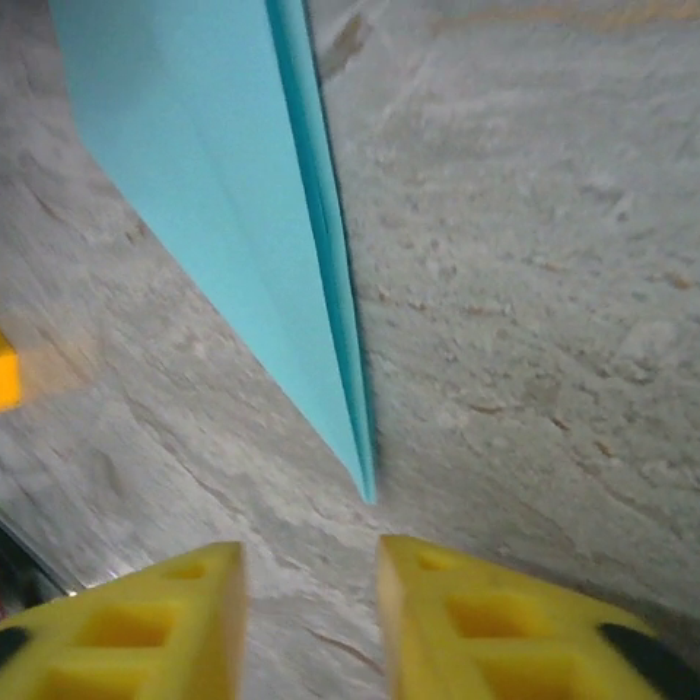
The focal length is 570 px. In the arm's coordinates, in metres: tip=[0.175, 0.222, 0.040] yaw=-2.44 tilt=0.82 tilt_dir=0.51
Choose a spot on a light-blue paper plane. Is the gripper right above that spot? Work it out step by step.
Light-blue paper plane: at (196, 98)
Spot straight below the gripper: (415, 499)
Error right in the image ~ -0.060 m
Error up in the image ~ 0.078 m
Image right, in the arm's axes = (cos(yaw), sin(yaw)) = (cos(-2.44), sin(-2.44)) = (-0.764, -0.645)
Image up, in the arm's axes = (-sin(yaw), cos(yaw)) = (0.645, -0.764)
Move = error right * image right + error up * image up = -0.060 * (-0.764, -0.645) + 0.078 * (0.645, -0.764) = (0.096, -0.021) m
Target = tip + move = (0.175, 0.222) + (0.096, -0.021) = (0.271, 0.201) m
Distance to move = sqrt(0.096**2 + (-0.021)**2) = 0.098 m
Lined up (within 0.02 m)? 0.098 >= 0.02, so no
